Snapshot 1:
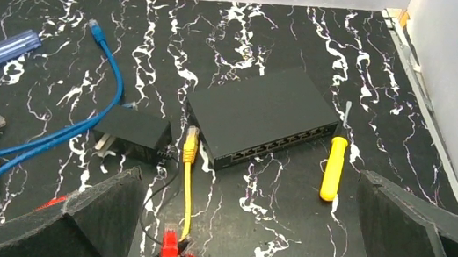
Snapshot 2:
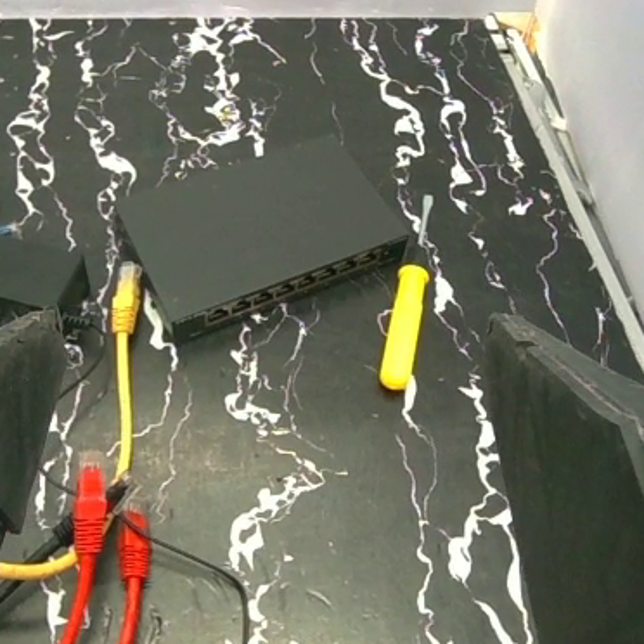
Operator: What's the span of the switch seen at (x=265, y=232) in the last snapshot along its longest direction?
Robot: 6.2 in
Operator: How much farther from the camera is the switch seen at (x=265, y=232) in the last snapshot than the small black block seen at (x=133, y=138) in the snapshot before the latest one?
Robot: 2.4 in
